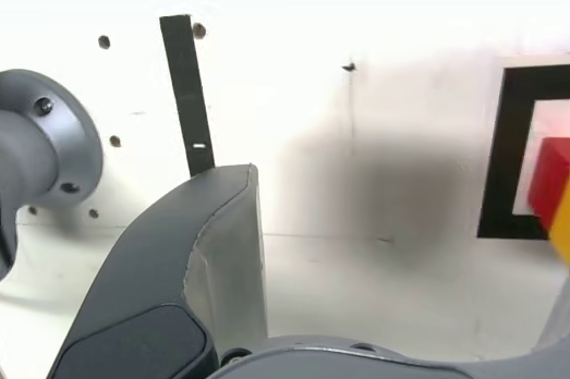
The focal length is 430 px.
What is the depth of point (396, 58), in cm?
23.3
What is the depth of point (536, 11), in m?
0.21
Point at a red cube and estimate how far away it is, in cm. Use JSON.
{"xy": [560, 171], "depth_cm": 21.2}
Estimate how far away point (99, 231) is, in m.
0.35
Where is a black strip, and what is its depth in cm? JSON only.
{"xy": [186, 95], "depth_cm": 27.2}
